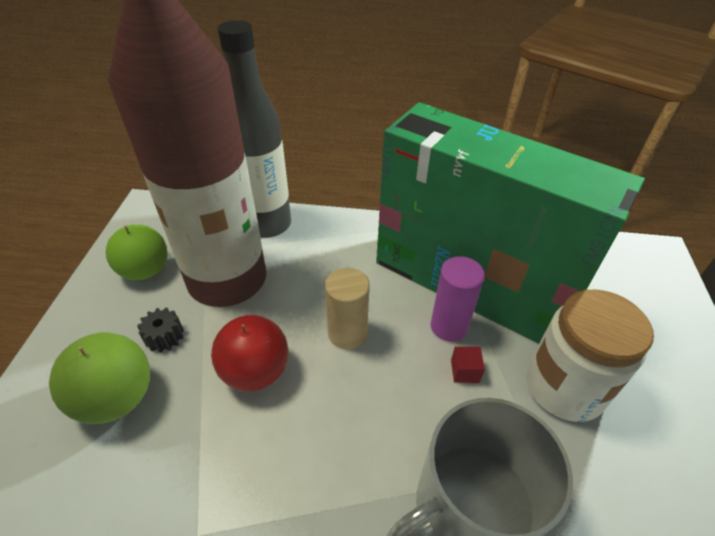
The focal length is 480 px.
For this image, determine the depth of the bottle near (257, 129).
=> Approximately 0.478 meters
Do you think point (72, 121) or point (532, 479) is closer to the camera?
=> Point (532, 479)
From where the camera stands, is point (3, 322) or the cylinder near (347, 307) closer?
=> The cylinder near (347, 307)
The box near (497, 213) further away than point (164, 49)?
=> Yes
For this image, determine the depth of point (74, 328).
=> Approximately 0.489 meters
How far is point (74, 328) away from the box near (497, 213)?
=> Approximately 0.425 meters
Is the camera more than 0.2 meters away from point (181, 221)?
=> Yes
